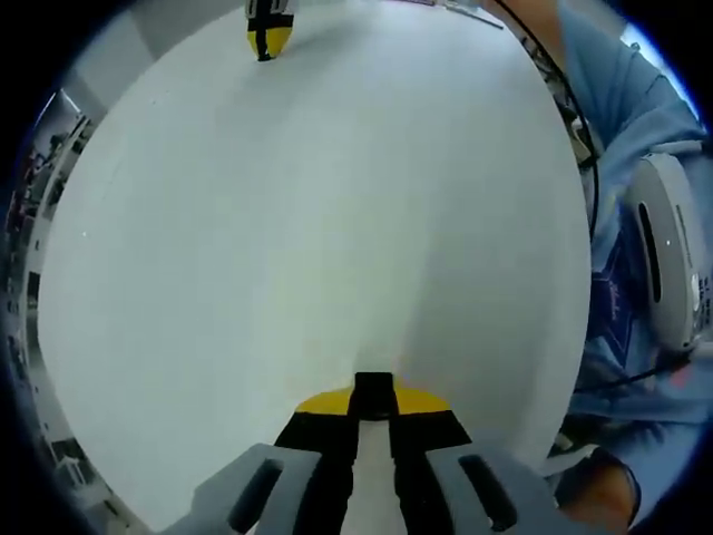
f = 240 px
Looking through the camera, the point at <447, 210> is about 140 mm away.
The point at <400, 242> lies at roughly 135 mm from the camera.
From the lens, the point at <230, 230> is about 134 mm away.
